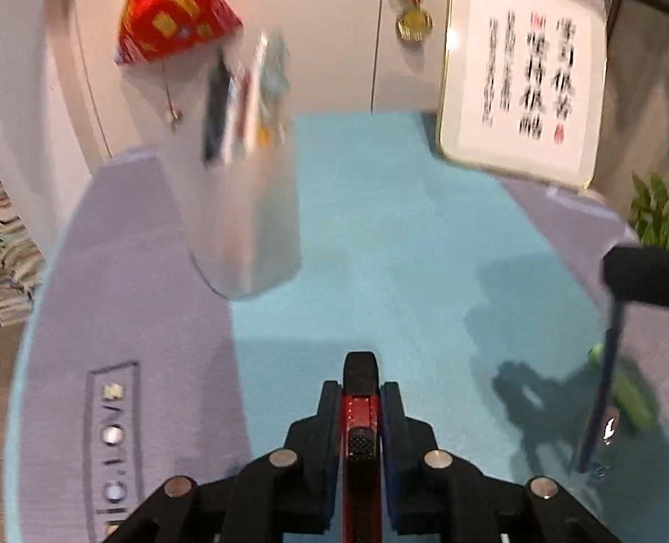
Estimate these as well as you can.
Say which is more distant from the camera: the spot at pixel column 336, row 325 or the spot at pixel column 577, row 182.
It's the spot at pixel column 577, row 182.
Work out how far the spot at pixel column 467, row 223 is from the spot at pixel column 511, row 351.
Straight line: 11.8cm.
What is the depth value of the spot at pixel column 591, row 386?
It's about 16.3cm away.
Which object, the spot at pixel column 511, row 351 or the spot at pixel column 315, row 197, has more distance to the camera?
The spot at pixel column 315, row 197 sits farther back.
